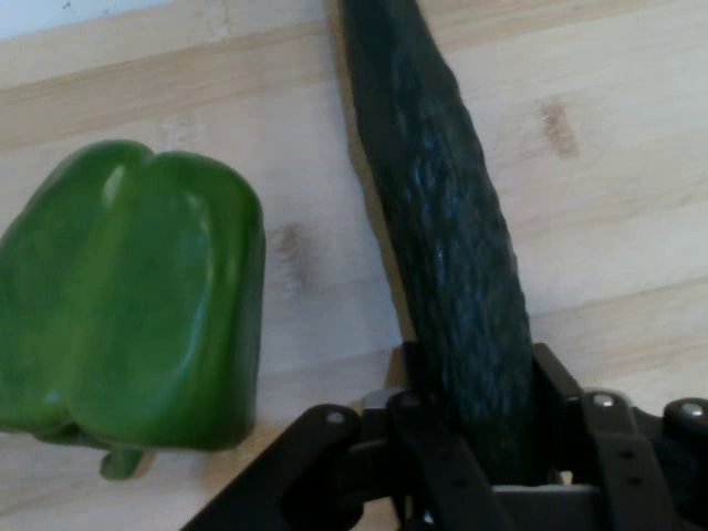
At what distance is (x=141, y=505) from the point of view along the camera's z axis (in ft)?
0.680

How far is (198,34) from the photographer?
0.244 m

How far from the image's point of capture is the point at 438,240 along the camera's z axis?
0.510 feet

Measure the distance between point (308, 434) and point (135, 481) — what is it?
0.349ft

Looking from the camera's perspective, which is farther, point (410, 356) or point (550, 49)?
point (550, 49)

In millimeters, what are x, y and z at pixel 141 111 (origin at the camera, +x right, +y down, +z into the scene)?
(-75, -54, 238)

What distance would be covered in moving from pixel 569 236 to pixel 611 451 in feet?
0.400

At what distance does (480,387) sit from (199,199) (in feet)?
0.267

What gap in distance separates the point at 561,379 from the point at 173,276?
0.093 metres

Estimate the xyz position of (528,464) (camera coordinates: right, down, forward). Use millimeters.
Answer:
(39, 44, 150)

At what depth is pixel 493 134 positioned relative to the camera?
0.760 ft

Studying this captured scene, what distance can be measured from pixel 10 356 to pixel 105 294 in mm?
25

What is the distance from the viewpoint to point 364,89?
17.1 centimetres

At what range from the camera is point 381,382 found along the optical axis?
21.3cm

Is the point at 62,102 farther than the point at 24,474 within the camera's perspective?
Yes

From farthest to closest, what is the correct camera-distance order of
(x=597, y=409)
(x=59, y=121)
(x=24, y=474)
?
(x=59, y=121) → (x=24, y=474) → (x=597, y=409)

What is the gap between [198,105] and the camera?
0.238 metres

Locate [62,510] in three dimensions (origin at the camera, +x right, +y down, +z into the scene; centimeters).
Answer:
(-9.0, 7.6, 20.8)

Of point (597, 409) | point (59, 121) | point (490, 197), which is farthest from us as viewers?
point (59, 121)

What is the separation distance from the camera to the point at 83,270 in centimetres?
16.0

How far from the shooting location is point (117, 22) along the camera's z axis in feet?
0.809

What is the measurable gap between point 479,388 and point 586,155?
0.370ft

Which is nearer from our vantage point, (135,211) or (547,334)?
(135,211)
